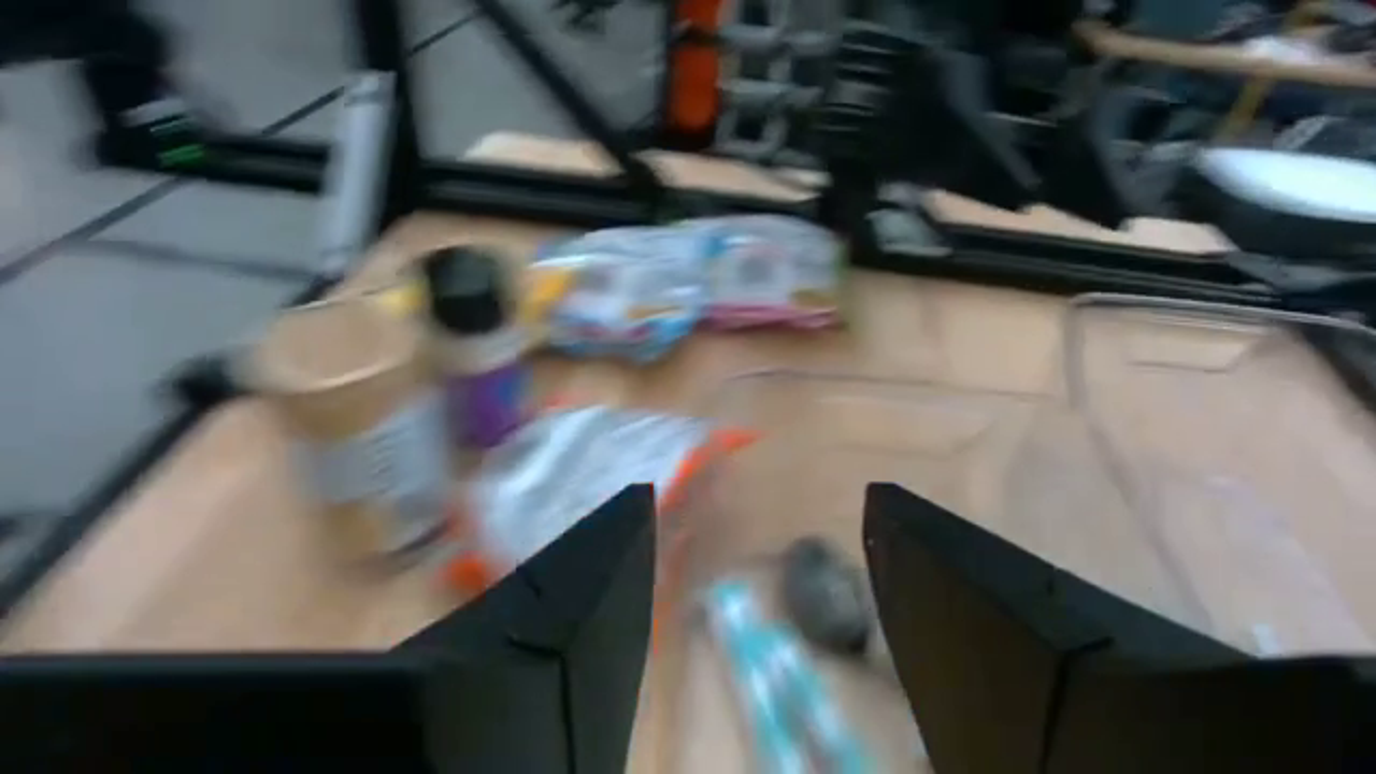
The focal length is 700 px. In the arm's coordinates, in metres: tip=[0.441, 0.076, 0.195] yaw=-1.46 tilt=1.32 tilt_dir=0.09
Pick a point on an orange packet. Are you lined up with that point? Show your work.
Orange packet: at (581, 465)
Where the gripper would land if lowered vertically: below the picture
Gap right in the picture ≈ -0.051 m
Gap up in the picture ≈ 0.160 m
Picture right, in the arm's axes = (cos(yaw), sin(yaw)) = (cos(-1.46), sin(-1.46)) = (0.111, -0.994)
Picture up, in the arm's axes = (-sin(yaw), cos(yaw)) = (0.994, 0.111)
Move = gap right × picture right + gap up × picture up = -0.051 × (0.111, -0.994) + 0.160 × (0.994, 0.111) = (0.153, 0.068) m
Goal = tip + move = (0.441, 0.076) + (0.153, 0.068) = (0.594, 0.144) m
Length of the move = √(0.153² + 0.068²) = 0.167 m
Lined up (within 0.02 m)? 0.167 ≥ 0.02, so no
